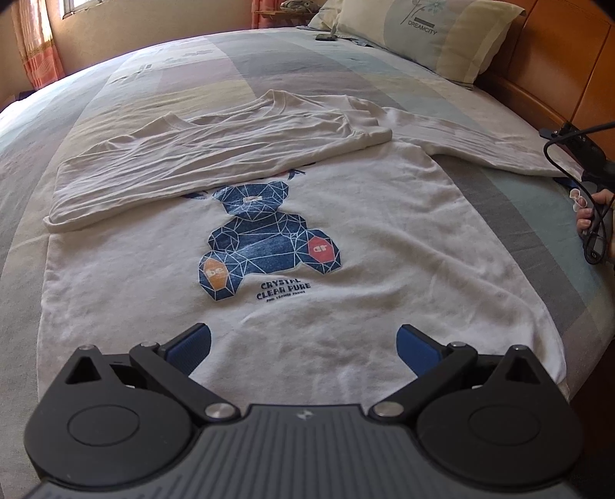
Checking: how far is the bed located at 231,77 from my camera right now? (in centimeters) 46.3cm from the camera.
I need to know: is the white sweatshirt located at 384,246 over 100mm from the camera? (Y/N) Y.
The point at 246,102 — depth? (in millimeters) About 382mm from the camera.
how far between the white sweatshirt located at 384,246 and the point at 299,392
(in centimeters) About 12.9cm.
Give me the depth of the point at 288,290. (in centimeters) Roughly 19.0cm.
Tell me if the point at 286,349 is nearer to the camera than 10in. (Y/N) Y.
